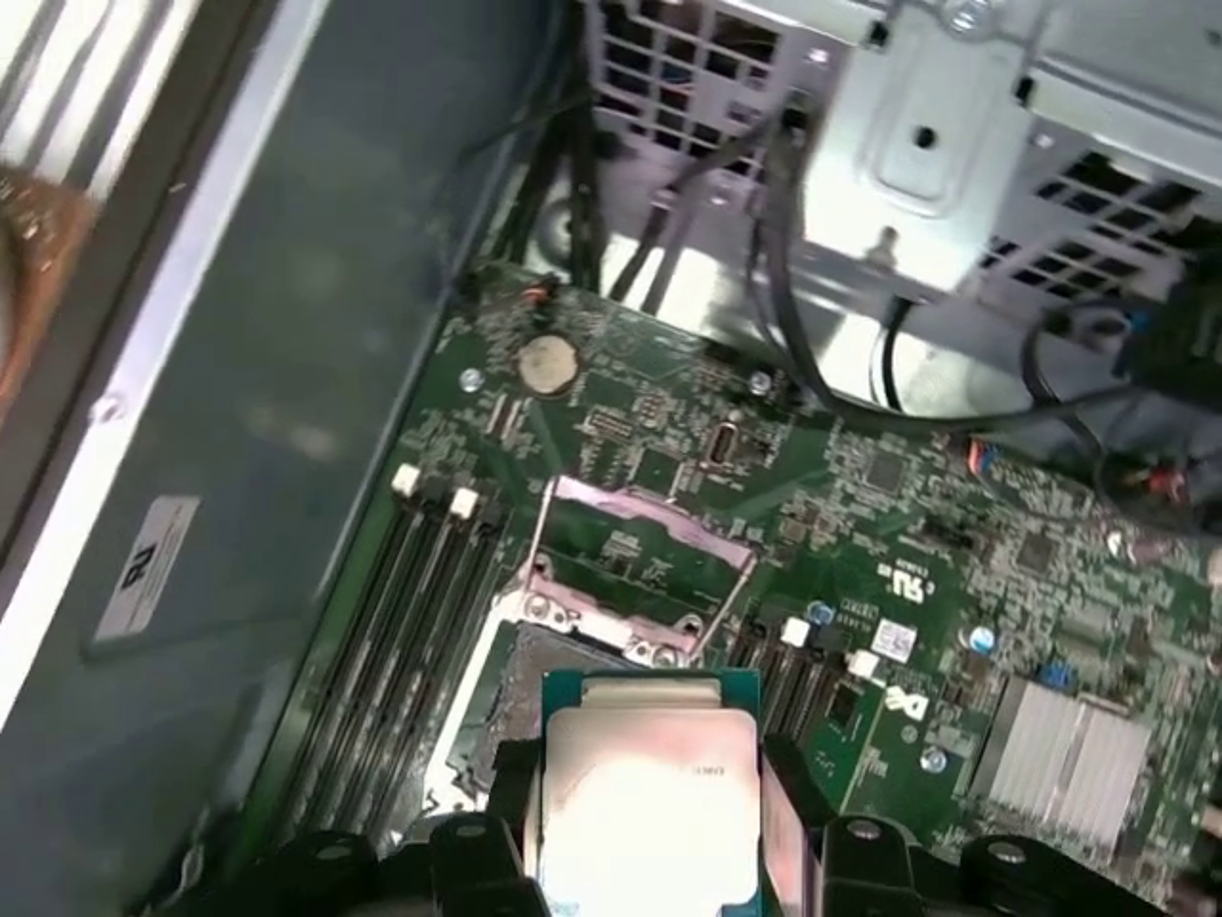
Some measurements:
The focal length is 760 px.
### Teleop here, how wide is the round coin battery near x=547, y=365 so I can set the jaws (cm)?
2.2 centimeters

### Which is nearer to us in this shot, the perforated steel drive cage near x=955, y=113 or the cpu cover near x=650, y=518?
the perforated steel drive cage

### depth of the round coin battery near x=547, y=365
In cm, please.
26.0 centimeters

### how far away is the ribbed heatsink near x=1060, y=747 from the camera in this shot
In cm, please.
24.4 centimeters

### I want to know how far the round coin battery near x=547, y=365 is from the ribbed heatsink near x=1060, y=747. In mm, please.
211 millimeters

